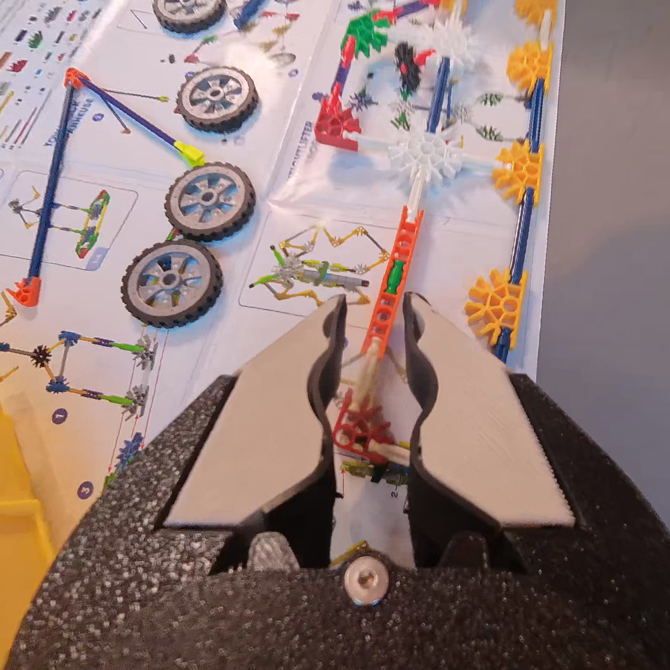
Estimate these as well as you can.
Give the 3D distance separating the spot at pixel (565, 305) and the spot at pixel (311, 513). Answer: roughly 14.9 cm
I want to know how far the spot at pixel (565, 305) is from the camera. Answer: roughly 16.1 cm
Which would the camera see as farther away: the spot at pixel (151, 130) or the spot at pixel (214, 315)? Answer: the spot at pixel (151, 130)
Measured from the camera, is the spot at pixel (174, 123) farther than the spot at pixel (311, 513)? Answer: yes
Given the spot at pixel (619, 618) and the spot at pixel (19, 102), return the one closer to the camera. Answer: the spot at pixel (619, 618)
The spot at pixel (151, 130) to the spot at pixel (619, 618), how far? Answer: roughly 27.4 cm
